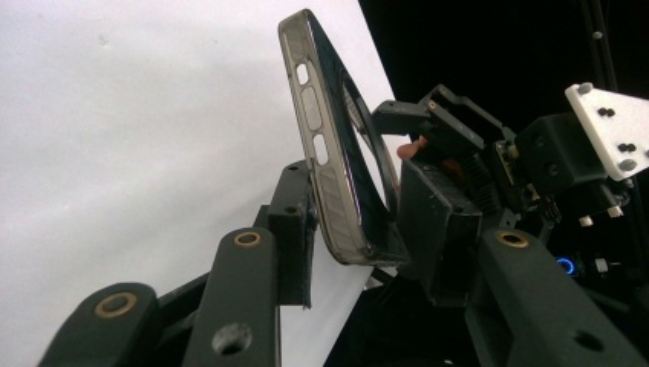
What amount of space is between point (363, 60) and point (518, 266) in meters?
0.41

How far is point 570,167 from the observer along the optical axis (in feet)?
0.60

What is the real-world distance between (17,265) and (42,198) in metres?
0.03

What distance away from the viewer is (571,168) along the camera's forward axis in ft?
0.60

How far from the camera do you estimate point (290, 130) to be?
279 mm

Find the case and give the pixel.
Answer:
(329, 153)

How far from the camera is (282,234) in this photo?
81 millimetres

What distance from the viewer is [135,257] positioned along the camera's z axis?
15.7cm

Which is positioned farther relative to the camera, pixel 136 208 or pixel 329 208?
pixel 136 208

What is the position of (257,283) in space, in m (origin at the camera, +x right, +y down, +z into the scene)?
(-0.012, 0.018, 0.060)

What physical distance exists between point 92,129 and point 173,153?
0.04 metres

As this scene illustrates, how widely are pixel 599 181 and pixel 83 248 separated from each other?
0.26 m

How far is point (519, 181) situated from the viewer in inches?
8.30

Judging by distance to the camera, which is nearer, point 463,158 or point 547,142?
point 547,142

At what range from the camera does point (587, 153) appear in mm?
183

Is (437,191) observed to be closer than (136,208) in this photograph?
Yes

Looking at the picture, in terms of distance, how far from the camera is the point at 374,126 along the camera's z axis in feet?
0.64

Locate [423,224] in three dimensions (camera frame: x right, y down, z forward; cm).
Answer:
(2.8, 1.1, 9.5)
